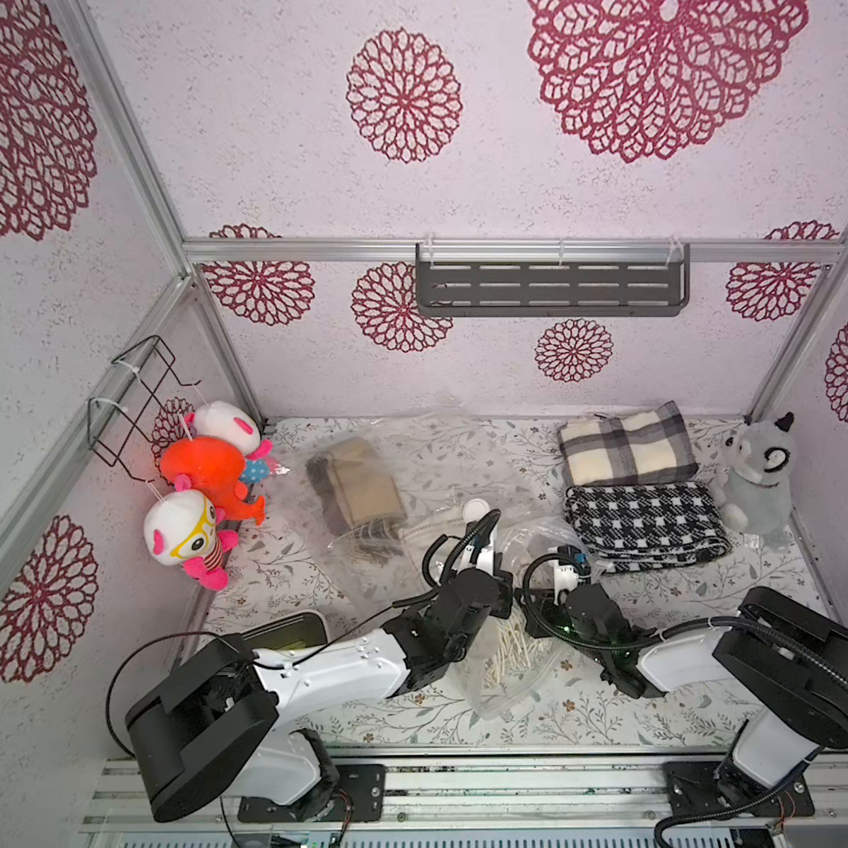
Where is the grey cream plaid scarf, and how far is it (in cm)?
(654, 444), 109.9 cm
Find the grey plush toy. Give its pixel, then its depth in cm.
(751, 485), 96.2 cm
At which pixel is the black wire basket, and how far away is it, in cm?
(122, 416), 76.6 cm
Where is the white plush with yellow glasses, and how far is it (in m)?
(183, 528), 0.814 m
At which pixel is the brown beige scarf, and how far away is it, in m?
(351, 481), 1.055 m
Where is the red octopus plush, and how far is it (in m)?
(217, 471), 0.910 m
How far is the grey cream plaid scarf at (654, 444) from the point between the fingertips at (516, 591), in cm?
44.5
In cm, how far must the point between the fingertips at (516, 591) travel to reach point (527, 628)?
9.7
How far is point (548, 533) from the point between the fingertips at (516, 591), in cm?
14.3
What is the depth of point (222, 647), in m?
0.464
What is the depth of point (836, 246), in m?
0.951
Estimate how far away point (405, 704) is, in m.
0.838
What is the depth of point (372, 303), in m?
1.045
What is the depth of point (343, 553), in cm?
99.8
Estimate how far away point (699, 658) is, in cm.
57.2
